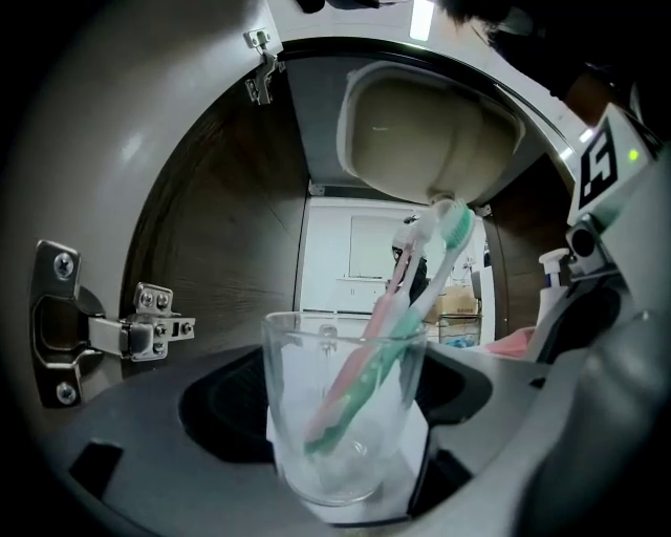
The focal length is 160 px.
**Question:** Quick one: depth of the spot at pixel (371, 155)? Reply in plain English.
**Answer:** 33.4 cm or so.

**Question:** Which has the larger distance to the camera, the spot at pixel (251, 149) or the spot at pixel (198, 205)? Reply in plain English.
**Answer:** That would be the spot at pixel (251, 149).

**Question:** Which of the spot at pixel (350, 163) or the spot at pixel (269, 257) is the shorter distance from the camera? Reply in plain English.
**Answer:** The closer one is the spot at pixel (269, 257).

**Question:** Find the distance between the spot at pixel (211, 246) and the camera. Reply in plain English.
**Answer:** It's about 12.3 cm away.

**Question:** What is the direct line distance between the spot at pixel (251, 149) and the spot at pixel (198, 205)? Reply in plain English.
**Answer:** That's roughly 11.5 cm.

